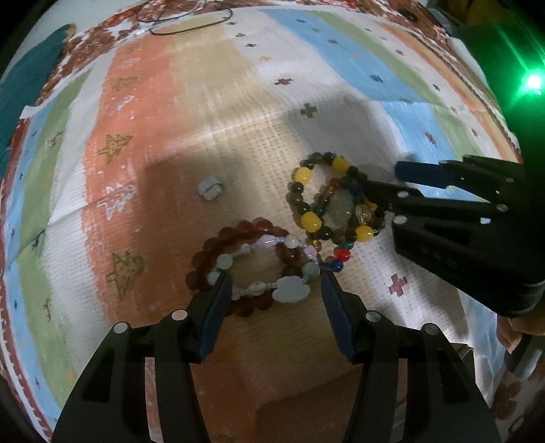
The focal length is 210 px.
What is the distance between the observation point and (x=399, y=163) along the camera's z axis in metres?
0.153

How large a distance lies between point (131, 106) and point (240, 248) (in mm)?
211

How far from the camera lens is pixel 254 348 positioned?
0.394 feet

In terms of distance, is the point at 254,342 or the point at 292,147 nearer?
the point at 254,342

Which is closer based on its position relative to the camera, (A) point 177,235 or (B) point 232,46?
(A) point 177,235

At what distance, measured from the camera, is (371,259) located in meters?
0.144

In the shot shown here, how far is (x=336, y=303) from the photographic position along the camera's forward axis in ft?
0.291

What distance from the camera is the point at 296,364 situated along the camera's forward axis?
11.9 centimetres

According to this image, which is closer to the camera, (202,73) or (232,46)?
(202,73)

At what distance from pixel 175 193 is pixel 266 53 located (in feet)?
0.717

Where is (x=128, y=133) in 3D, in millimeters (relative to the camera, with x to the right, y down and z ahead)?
(-150, -93, 159)

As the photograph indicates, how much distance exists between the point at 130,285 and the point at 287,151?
160 mm

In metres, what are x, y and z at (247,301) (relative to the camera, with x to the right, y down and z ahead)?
(-0.018, 0.048, 0.123)

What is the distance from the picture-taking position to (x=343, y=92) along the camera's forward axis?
18.8 cm

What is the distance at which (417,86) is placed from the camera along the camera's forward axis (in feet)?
0.744

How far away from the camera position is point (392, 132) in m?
0.174

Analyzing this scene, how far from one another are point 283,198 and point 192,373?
0.463ft

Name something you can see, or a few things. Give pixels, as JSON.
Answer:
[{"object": "pale bracelet", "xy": [262, 269]}]
